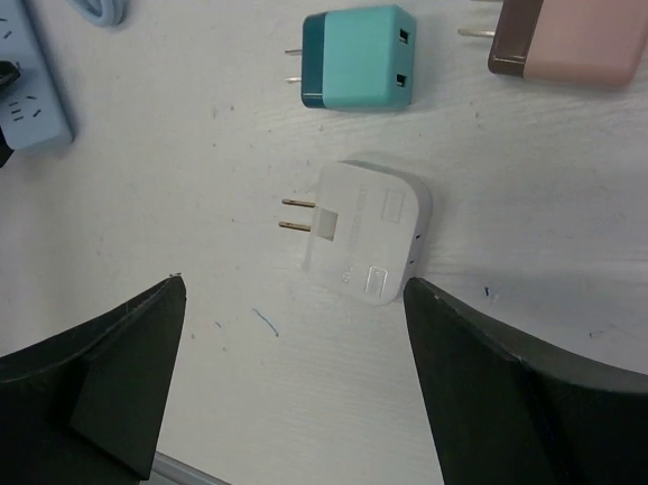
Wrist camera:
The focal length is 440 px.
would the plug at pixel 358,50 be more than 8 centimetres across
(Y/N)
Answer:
N.
